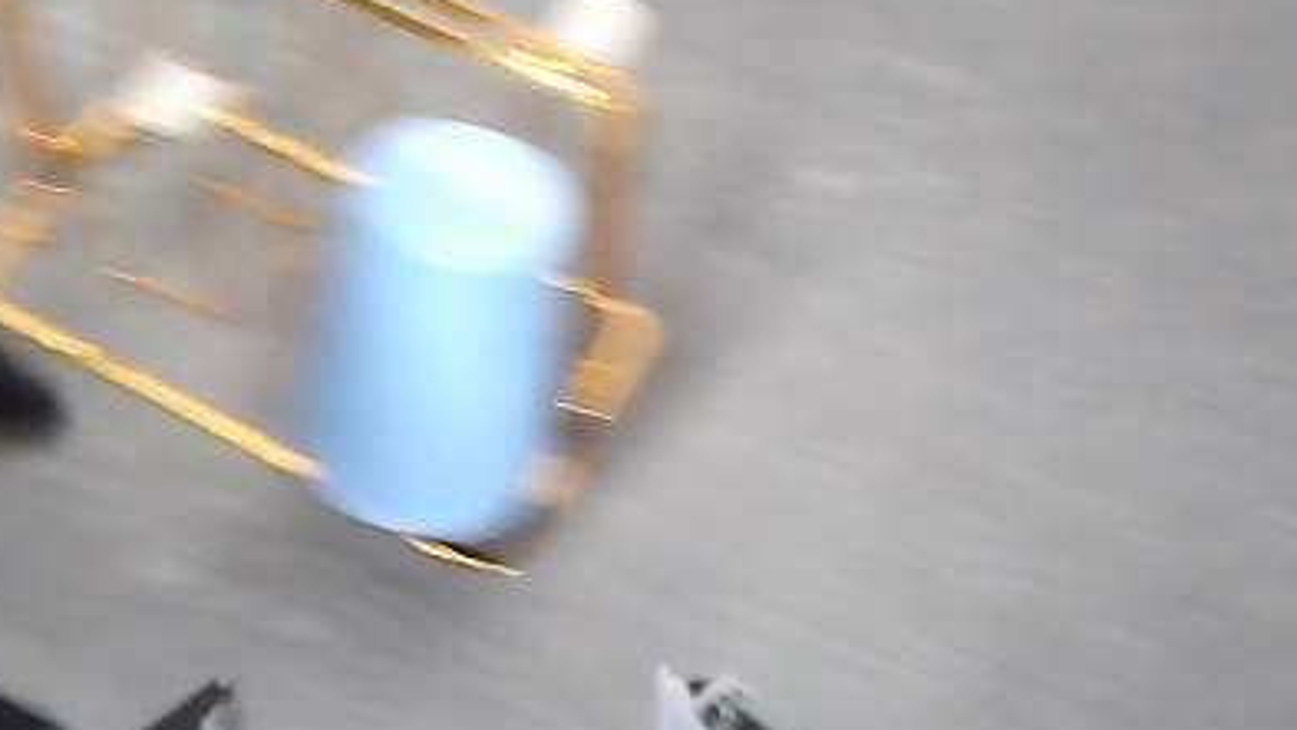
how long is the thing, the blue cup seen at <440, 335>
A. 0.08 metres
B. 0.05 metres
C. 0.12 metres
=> C. 0.12 metres
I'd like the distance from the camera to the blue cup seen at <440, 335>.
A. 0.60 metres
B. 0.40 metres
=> B. 0.40 metres
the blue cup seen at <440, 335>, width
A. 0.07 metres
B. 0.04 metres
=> A. 0.07 metres
